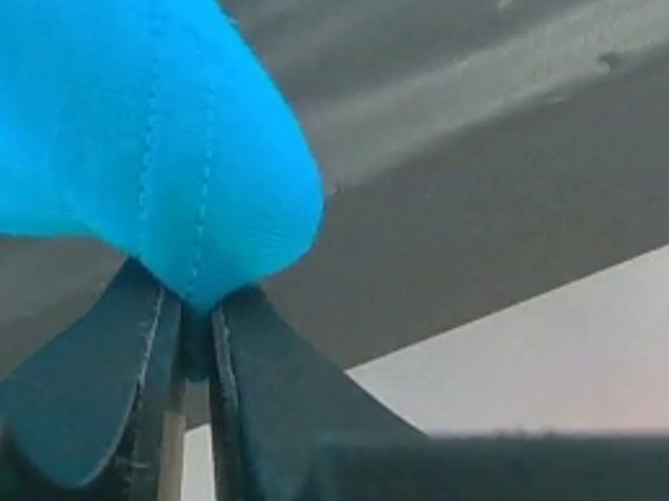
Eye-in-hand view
Report the depth value at pixel x=37, y=298. (in mm) Answer in a sentence. It's roughly 233 mm from the lens.
Give me the range from the camera to pixel x=626, y=135. (in mm) Tell me briefly. Somewhere near 237 mm.
Pixel x=91, y=318 or pixel x=236, y=249, which one's closer? Tell me briefly. Should be pixel x=91, y=318.
How much distance separates the camera from pixel x=6, y=182? (in mm) Answer in a sentence. I'd estimate 194 mm.
Which would the camera see as farther away: pixel x=83, y=460 or pixel x=476, y=417? Answer in a sentence. Pixel x=476, y=417 is farther.
Measure how far pixel x=91, y=318 and pixel x=83, y=460 are from each other. (in mm) Tell me briefly. ~39 mm
